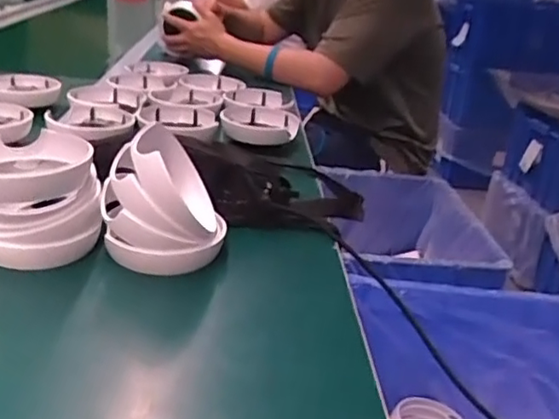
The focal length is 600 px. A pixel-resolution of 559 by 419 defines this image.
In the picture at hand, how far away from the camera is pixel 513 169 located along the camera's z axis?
8.575 feet

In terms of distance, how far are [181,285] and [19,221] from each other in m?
0.148

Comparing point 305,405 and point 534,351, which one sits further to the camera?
point 534,351

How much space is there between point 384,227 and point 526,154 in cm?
140.1

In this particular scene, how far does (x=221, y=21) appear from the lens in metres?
1.344

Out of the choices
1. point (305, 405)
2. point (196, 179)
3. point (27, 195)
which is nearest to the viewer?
point (305, 405)

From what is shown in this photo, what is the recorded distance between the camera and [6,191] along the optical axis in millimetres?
491

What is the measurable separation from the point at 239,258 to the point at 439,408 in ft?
1.832

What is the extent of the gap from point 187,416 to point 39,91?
0.759 m

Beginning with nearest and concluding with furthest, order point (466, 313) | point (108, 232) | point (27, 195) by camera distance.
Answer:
point (27, 195)
point (108, 232)
point (466, 313)

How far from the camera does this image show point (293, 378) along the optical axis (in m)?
0.447

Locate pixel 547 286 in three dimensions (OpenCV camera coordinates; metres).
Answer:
(0.858, 0.247, 1.988)

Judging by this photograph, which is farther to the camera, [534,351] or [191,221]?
[534,351]

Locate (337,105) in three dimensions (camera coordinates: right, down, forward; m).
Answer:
(0.145, -0.264, 1.542)

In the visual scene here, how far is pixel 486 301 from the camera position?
0.907 metres

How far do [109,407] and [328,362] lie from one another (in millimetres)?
173

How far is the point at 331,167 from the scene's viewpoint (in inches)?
53.46

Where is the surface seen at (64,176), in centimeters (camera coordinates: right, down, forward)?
(-18.4, -2.8, 50.7)

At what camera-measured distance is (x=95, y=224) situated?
552 mm

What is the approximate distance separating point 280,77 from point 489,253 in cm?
63.4

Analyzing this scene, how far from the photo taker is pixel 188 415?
389 mm

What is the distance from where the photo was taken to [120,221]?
530mm

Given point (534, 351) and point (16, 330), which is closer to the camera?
point (16, 330)
